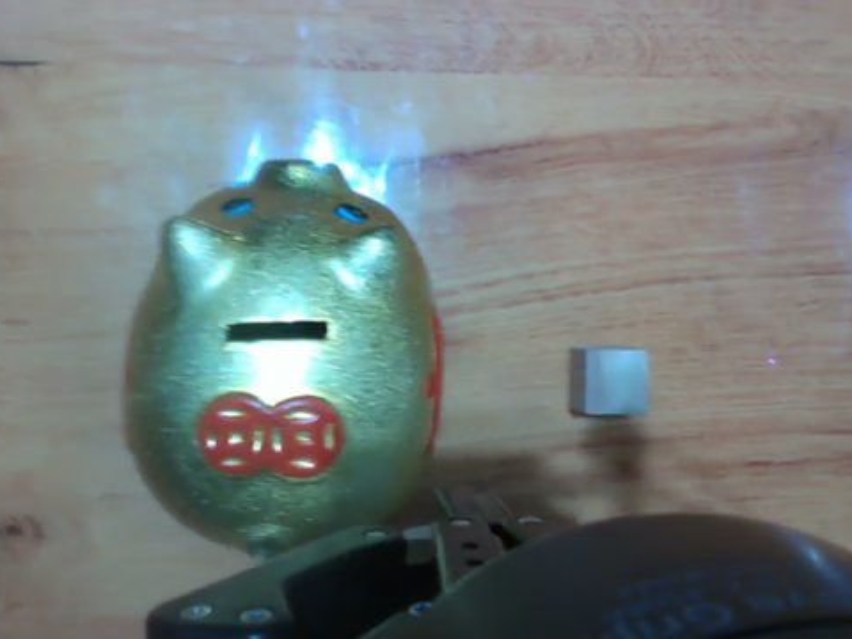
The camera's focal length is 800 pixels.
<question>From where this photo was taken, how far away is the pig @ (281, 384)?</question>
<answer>27.8 centimetres.</answer>
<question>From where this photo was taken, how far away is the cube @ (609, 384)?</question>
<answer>36.7 centimetres.</answer>
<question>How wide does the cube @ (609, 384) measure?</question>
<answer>3.6 centimetres.</answer>
